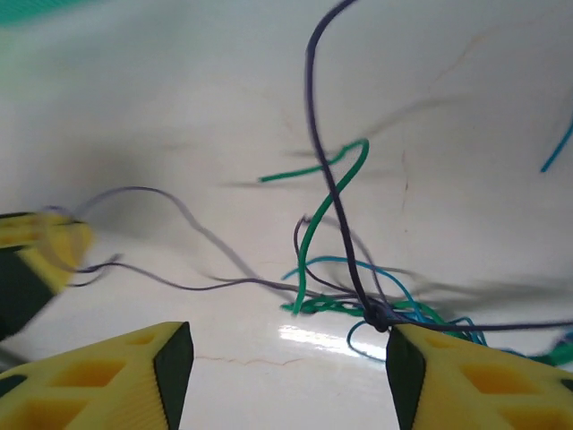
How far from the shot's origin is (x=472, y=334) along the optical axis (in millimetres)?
169

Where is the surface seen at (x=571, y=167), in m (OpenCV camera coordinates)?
(0.123, -0.020, 0.149)

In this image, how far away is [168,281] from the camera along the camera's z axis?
0.910 feet

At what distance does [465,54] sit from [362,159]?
0.07m

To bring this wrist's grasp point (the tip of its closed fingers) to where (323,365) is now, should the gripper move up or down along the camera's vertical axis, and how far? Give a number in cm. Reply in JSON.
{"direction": "down", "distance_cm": 5.7}

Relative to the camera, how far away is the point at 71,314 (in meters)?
0.35

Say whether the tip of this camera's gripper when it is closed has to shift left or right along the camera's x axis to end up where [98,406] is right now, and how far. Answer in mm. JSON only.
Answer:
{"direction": "left", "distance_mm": 31}

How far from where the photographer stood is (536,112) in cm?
15.5

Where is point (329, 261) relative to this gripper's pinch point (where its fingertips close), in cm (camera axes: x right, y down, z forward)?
(2.5, -0.6, 11.4)

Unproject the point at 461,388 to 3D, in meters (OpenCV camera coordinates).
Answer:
(0.031, 0.030, 0.061)

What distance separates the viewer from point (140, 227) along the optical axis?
29.2cm

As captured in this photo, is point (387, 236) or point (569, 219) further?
point (387, 236)

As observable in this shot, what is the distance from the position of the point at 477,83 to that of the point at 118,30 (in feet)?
0.93

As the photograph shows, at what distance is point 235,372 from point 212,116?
0.18 meters

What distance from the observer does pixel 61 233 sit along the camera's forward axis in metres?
0.20

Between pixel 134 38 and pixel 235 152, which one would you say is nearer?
pixel 235 152

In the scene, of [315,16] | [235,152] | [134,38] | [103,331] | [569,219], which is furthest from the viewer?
[103,331]

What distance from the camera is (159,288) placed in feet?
0.93

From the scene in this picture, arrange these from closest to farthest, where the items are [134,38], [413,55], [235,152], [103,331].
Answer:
[413,55] → [235,152] → [134,38] → [103,331]

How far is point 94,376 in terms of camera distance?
0.07m

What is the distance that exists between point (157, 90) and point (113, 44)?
73mm

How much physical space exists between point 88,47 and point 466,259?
35.5cm

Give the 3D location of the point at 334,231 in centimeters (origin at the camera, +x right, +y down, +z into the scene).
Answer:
(2.9, 1.0, 20.6)

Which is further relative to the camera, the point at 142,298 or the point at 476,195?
the point at 142,298

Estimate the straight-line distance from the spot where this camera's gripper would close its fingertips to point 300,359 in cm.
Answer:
13.9

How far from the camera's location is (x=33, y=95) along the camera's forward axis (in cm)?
37.2

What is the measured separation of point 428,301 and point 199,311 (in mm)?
163
